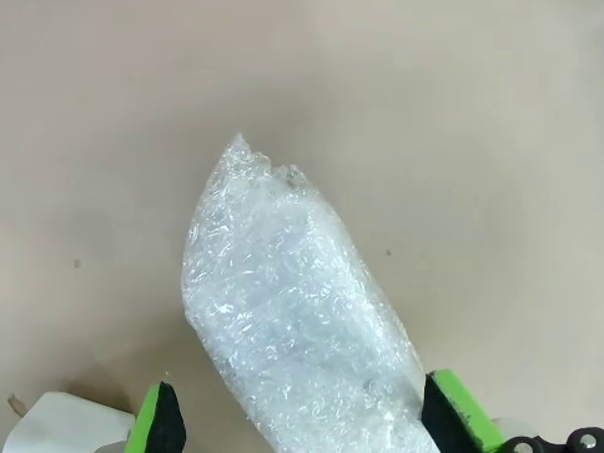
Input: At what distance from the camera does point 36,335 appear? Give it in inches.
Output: 7.9 inches
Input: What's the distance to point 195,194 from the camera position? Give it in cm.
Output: 20.0 centimeters
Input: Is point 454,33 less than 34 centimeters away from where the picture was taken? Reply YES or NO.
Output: YES
